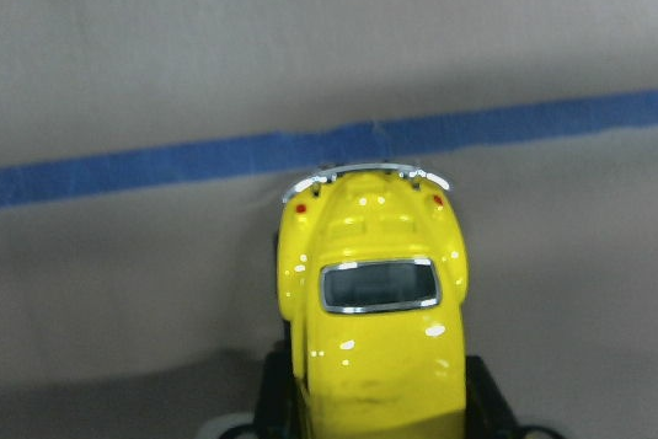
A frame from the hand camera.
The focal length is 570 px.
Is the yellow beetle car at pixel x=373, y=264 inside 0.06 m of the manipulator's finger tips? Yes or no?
yes

